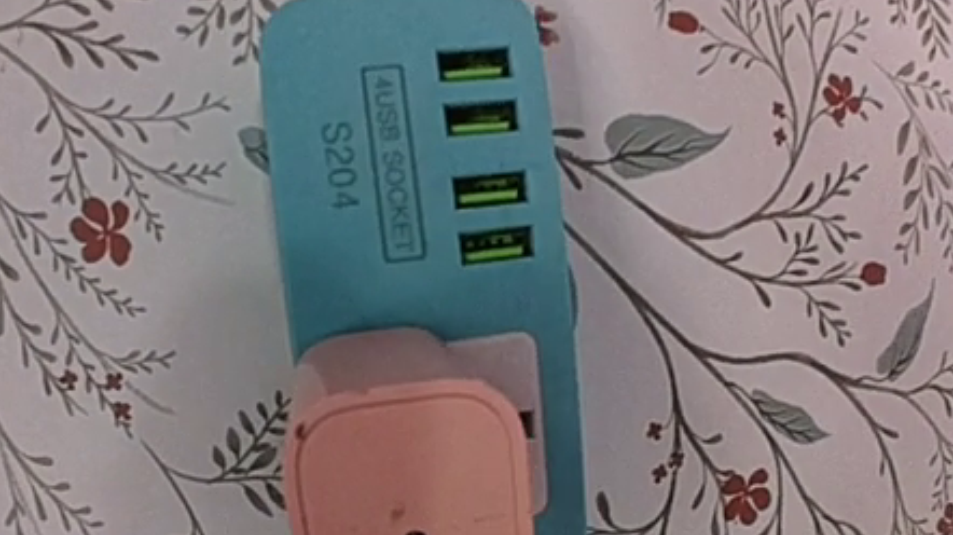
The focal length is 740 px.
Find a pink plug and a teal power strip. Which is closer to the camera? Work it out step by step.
Pink plug: pixel (408, 484), depth ≈ 7.9 cm
Teal power strip: pixel (404, 95), depth ≈ 12.0 cm
Depths: 7.9 < 12.0
Closer to the camera: pink plug
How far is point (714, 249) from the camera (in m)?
0.16
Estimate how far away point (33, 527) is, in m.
0.14
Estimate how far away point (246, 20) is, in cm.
14.6
